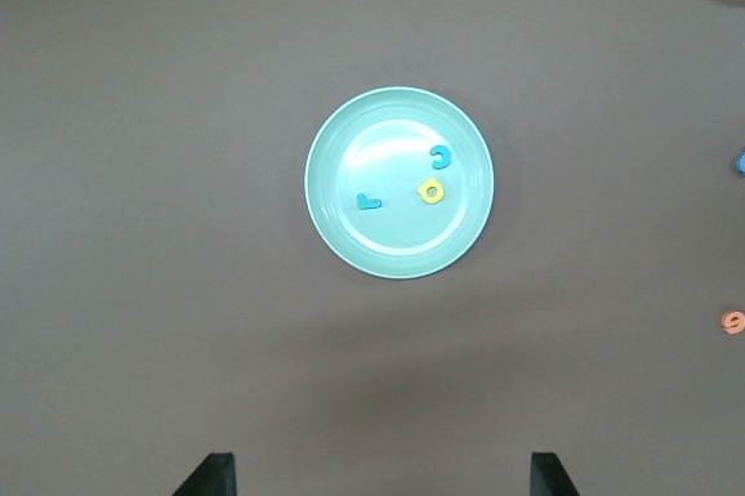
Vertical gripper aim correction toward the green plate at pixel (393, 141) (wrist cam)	up
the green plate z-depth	53.2 centimetres
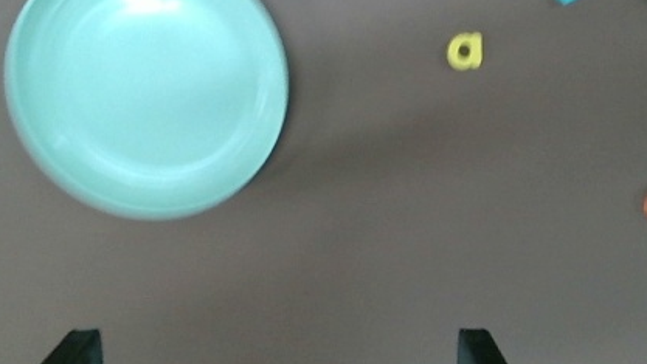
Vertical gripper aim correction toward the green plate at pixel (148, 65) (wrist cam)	up
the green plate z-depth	44.2 centimetres
